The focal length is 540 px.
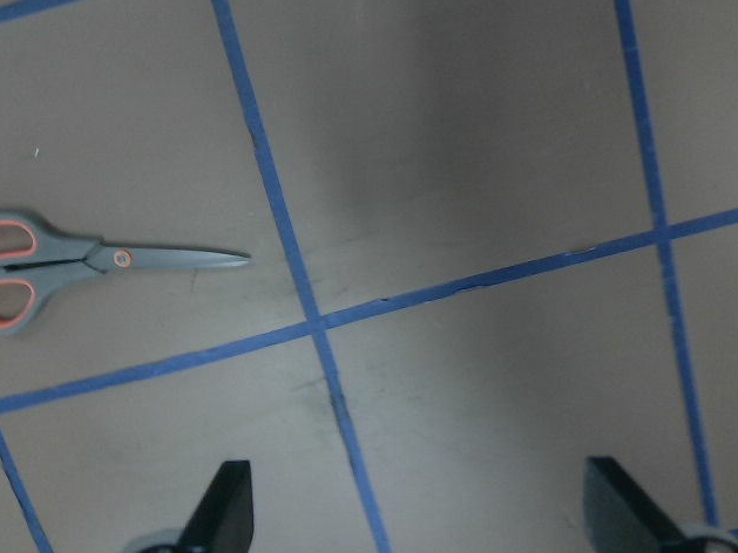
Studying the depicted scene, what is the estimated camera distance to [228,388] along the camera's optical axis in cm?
38.1

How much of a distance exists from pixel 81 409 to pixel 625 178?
405 mm

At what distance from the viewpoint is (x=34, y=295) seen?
364 millimetres

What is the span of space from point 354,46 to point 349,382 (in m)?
0.223

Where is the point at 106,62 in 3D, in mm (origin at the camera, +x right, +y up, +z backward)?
(-166, 135, -342)

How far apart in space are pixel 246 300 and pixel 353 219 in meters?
0.091

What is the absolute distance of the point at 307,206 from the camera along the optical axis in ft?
1.177

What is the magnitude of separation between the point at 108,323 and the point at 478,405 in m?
0.263

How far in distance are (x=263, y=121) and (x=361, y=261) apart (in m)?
0.111

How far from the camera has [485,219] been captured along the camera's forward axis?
0.360 m

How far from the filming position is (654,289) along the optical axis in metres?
0.369

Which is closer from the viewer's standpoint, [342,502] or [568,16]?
[568,16]

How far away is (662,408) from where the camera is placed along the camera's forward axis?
0.385 m

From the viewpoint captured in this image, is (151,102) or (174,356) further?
(174,356)

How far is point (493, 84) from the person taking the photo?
34.5cm

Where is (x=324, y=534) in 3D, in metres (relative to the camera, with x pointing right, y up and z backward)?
(-0.033, -0.192, -0.403)

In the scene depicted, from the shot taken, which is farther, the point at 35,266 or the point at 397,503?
the point at 397,503

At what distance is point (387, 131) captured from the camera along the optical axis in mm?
350

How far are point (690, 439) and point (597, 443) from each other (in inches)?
2.66

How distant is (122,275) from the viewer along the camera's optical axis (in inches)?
14.46

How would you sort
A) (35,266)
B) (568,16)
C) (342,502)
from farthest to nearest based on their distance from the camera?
(342,502), (35,266), (568,16)

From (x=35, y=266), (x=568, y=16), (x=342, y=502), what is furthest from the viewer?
(x=342, y=502)

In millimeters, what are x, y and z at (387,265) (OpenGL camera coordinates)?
(13, 8, -366)
